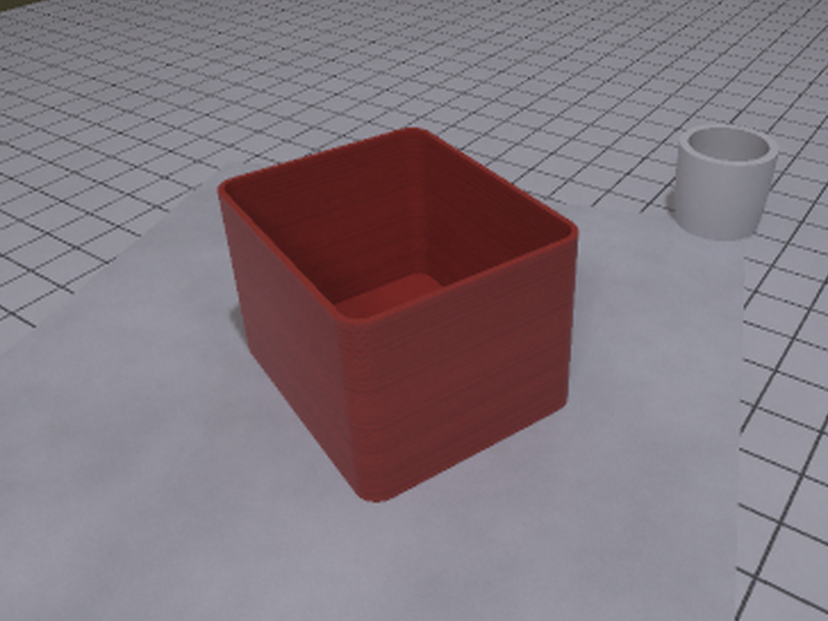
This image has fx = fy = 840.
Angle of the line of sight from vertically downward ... 53°
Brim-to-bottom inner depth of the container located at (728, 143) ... 3.8 cm
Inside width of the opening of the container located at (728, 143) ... 4.2 cm
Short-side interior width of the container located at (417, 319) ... 9.3 cm
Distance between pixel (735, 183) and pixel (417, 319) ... 22.5 cm
